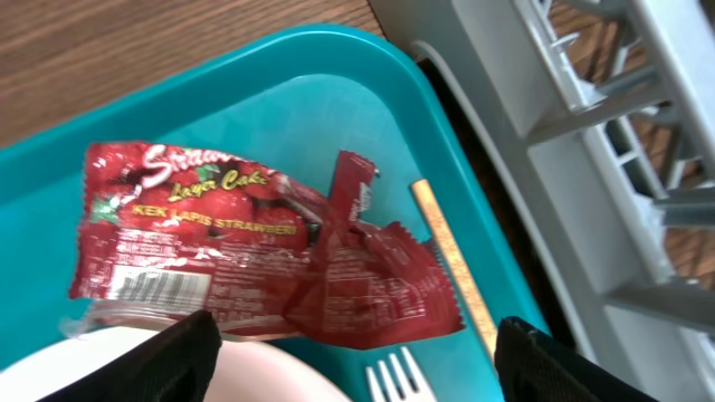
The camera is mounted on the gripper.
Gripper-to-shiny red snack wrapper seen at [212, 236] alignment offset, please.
Move 5.4 cm to the left and 0.1 cm up to align with the shiny red snack wrapper.

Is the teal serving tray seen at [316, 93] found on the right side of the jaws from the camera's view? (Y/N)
N

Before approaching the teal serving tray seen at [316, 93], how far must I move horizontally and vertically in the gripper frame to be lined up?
The in-plane displacement from the gripper axis to the teal serving tray seen at [316, 93] amounts to 1.7 cm to the left and 4.6 cm up.

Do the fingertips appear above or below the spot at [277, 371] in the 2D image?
In the 2D image, the fingertips are above the spot at [277, 371].

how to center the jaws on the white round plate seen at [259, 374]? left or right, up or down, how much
Just 3.3 cm to the left and 3.7 cm down.

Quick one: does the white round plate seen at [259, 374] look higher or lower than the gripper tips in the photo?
In the photo, the white round plate seen at [259, 374] appears lower than the gripper tips.

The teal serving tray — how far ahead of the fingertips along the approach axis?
9.0 cm more.

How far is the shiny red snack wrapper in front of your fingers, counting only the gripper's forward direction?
Approx. 4.5 cm.

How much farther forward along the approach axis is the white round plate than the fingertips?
1.5 cm more.

